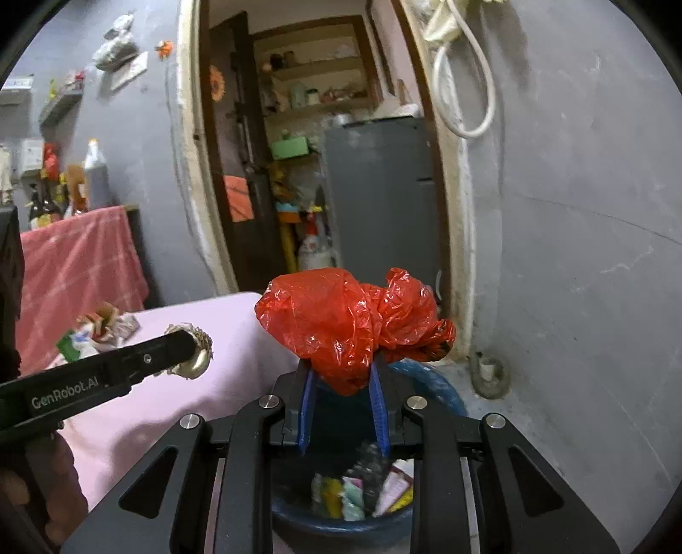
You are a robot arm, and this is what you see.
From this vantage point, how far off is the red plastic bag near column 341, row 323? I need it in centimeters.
In this image, the depth of the red plastic bag near column 341, row 323 is roughly 11.1 centimeters.
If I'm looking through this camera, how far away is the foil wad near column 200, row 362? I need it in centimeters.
The estimated depth of the foil wad near column 200, row 362 from the camera is 14.0 centimeters.
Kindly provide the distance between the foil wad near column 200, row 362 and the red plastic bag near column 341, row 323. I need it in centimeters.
A string stretched from the foil wad near column 200, row 362 to the red plastic bag near column 341, row 323 would measure 9.6 centimeters.
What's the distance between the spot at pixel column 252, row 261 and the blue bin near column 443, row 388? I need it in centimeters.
The direct distance between the spot at pixel column 252, row 261 and the blue bin near column 443, row 388 works out to 140.4 centimeters.
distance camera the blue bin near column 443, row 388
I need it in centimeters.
The blue bin near column 443, row 388 sits 29.1 centimeters from the camera.
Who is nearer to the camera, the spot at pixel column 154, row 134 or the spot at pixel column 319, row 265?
Between the spot at pixel column 154, row 134 and the spot at pixel column 319, row 265, the one closer to the camera is the spot at pixel column 154, row 134.
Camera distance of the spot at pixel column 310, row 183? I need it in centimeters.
The distance from the camera to the spot at pixel column 310, row 183 is 173.2 centimeters.
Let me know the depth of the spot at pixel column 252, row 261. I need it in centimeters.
The camera's distance to the spot at pixel column 252, row 261 comes out to 151.1 centimeters.
